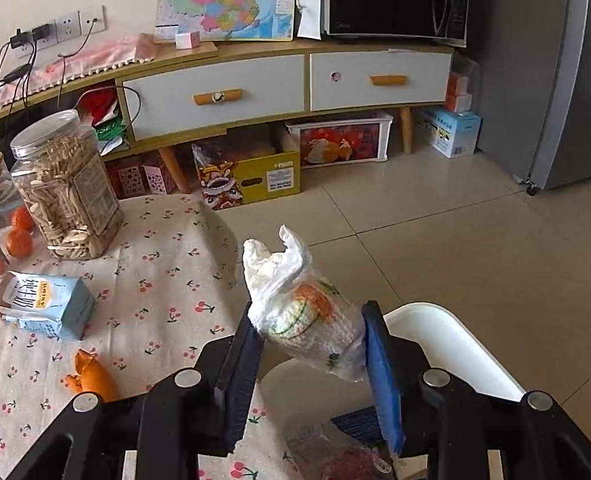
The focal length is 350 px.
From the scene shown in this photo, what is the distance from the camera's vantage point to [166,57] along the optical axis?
729mm

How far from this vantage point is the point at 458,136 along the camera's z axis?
107.9cm

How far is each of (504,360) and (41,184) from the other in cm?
75.5

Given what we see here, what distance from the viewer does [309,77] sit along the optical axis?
2.767ft

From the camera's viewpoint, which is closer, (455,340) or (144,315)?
(144,315)

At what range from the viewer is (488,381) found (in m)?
0.288

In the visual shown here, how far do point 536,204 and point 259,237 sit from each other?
856 mm

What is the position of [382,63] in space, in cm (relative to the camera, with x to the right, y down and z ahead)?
(24.0, -49.1, 86.4)

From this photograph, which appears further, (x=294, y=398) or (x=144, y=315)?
(x=294, y=398)

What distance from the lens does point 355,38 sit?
2.743ft

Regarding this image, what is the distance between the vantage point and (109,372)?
240 millimetres

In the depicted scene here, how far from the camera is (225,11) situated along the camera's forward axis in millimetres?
827

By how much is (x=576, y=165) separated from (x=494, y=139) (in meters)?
0.317

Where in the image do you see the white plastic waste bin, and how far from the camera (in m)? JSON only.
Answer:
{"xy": [456, 332], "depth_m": 0.322}

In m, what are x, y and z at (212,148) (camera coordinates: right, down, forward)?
(-0.233, -0.252, 0.931)

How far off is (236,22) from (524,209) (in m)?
1.012

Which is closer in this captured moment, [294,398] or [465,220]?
[294,398]

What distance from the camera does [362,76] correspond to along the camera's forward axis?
2.886 ft

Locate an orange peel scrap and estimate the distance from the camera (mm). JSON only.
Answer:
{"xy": [93, 377], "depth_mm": 214}
